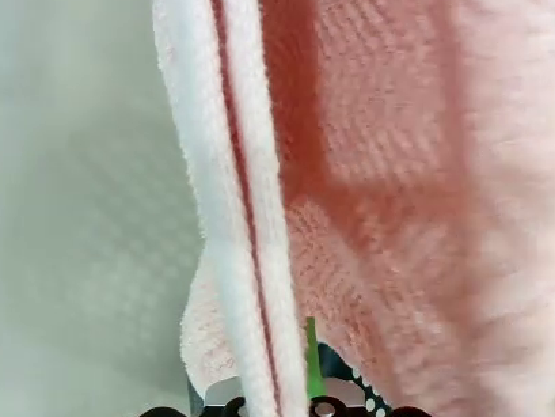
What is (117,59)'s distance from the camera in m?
0.452

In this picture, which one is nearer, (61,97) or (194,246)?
(61,97)

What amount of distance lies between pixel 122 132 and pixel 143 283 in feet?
0.523

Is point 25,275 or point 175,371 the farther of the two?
point 175,371

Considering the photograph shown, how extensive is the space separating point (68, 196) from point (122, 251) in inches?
3.18

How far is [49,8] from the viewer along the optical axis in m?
0.419

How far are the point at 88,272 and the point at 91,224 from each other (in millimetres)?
51

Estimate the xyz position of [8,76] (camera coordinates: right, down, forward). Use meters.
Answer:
(-0.261, -0.131, 0.419)

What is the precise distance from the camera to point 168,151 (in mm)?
487

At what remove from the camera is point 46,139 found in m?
0.444

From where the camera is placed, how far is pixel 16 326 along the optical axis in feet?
1.532

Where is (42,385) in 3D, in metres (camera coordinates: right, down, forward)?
(-0.265, 0.198, 0.487)

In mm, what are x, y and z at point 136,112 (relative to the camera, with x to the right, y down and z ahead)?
(-139, -96, 469)

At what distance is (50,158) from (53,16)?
0.462 ft

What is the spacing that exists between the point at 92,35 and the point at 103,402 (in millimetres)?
402

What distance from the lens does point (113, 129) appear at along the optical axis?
0.464 meters

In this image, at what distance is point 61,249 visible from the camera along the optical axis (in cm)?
46.9

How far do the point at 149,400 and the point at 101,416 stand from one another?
0.207ft

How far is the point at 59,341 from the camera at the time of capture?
0.485 m

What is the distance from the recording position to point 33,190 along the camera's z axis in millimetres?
449
